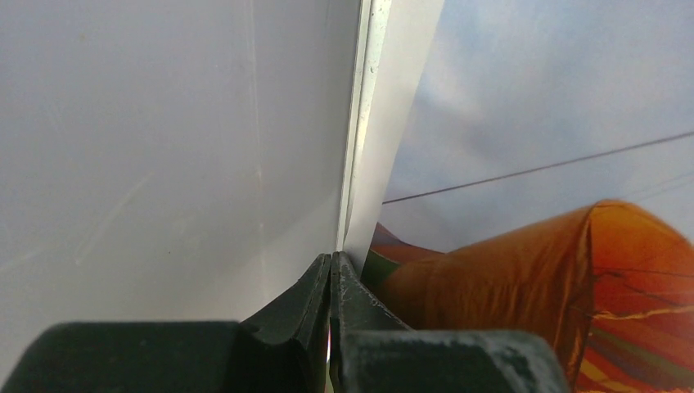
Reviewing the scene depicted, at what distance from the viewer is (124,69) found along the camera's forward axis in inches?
3.24

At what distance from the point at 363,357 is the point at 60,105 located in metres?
0.087

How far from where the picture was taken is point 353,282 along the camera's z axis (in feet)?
0.349

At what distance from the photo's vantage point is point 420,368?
30 mm

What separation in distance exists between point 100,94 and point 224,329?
0.077m

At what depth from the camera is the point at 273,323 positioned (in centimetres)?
7.5

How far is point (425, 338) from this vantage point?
0.032 metres

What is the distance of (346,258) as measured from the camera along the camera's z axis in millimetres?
132

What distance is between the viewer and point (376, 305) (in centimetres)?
8.8

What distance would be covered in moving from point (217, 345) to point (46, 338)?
0.016 meters

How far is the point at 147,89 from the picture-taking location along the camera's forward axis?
0.089 meters

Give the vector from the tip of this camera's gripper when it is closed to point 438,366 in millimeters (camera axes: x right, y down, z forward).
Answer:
(15, -10, -118)

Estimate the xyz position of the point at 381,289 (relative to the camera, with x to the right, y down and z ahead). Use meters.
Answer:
(0.011, 0.034, 0.133)

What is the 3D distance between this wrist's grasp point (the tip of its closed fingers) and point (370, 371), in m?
0.119

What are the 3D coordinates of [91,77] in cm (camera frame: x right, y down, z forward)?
(-5.9, -2.8, 7.8)

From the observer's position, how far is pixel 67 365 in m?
0.030

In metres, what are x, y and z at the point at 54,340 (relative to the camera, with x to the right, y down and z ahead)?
(-0.027, 0.013, 0.032)
